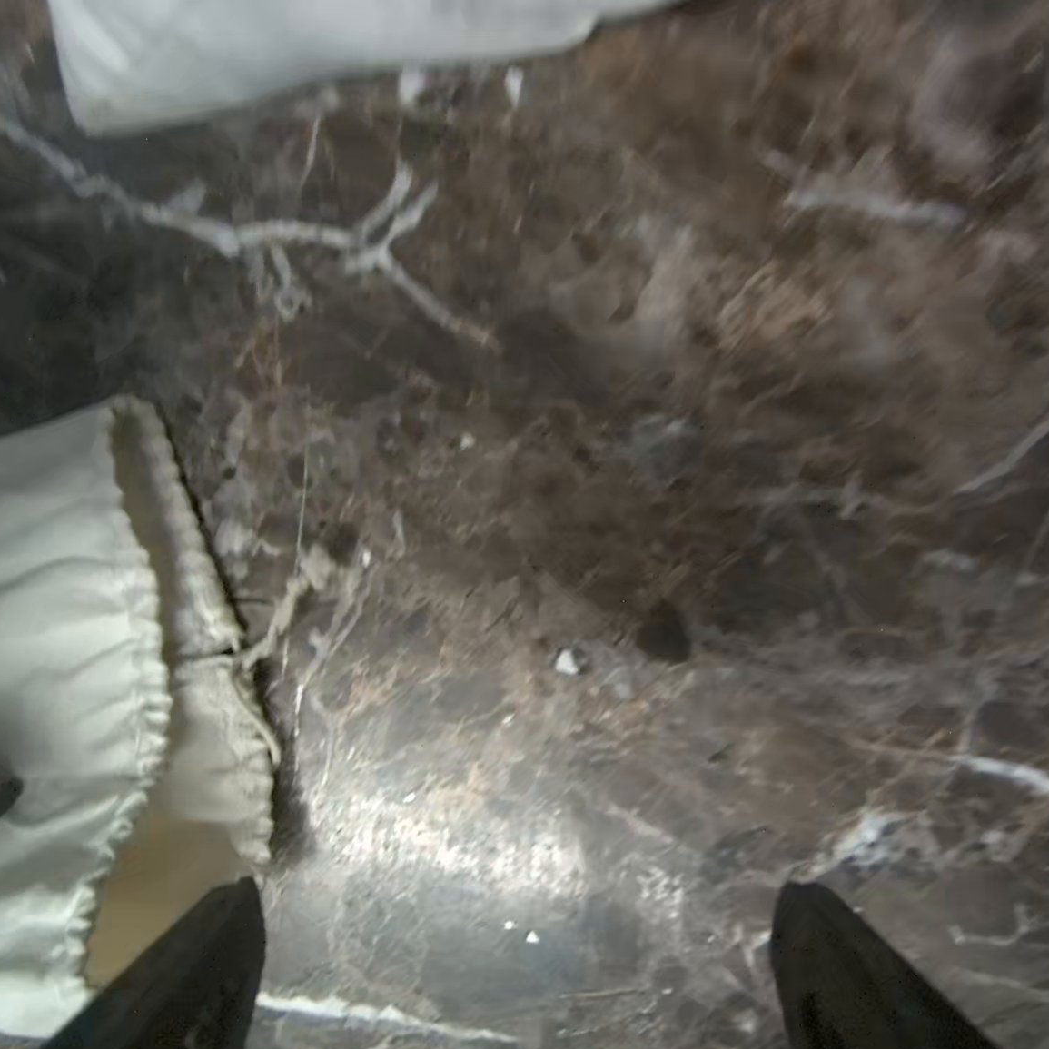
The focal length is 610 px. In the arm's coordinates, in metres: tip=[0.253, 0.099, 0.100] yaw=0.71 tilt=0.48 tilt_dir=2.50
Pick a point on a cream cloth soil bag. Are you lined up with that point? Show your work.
Cream cloth soil bag: pixel (24, 547)
Where the gripper would land: (546, 745)
Offset right in the image ≈ -0.158 m
Offset up in the image ≈ 0.054 m
Image right, in the arm's axes = (cos(yaw), sin(yaw)) = (cos(0.71), sin(0.71)) = (0.758, 0.652)
Image up, in the arm's axes = (-sin(yaw), cos(yaw)) = (-0.652, 0.758)
Move = offset right × image right + offset up × image up = -0.158 × (0.758, 0.652) + 0.054 × (-0.652, 0.758) = (-0.155, -0.062) m
New position = tip + move = (0.253, 0.099) + (-0.155, -0.062) = (0.098, 0.037) m
Length of the move = √((-0.155)² + (-0.062)²) = 0.167 m
Lined up (within 0.02 m)? 0.167 ≥ 0.02, so no
